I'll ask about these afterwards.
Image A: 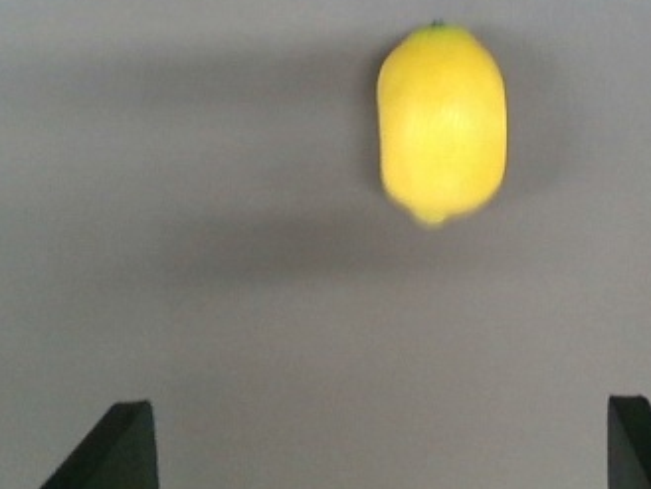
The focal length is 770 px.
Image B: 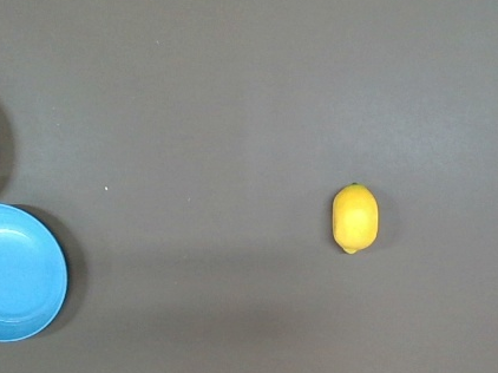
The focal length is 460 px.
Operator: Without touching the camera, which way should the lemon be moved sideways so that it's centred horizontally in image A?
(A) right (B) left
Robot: B
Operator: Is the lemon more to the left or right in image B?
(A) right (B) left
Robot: A
